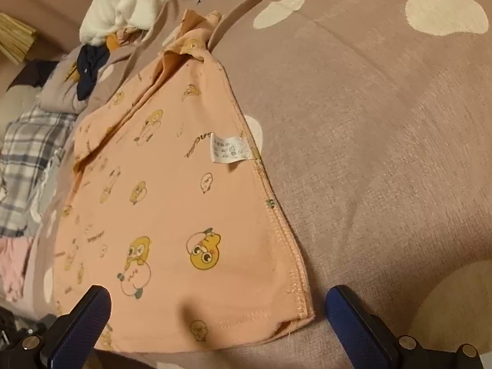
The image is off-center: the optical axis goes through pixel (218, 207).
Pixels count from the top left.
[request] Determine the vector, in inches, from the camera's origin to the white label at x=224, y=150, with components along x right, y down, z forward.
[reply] (0.1, -1.5, 5.9)
